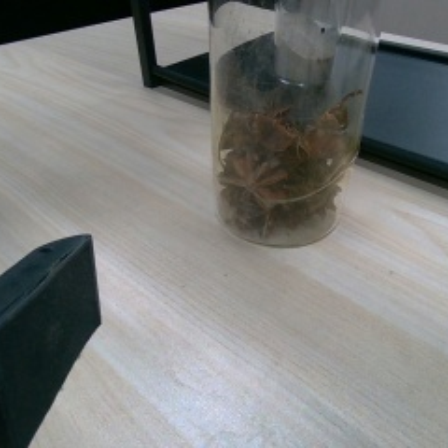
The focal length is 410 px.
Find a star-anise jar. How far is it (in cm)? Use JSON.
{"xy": [294, 47], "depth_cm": 14.3}
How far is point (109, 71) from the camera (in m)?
0.366
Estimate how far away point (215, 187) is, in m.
0.193
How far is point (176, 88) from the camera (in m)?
0.336
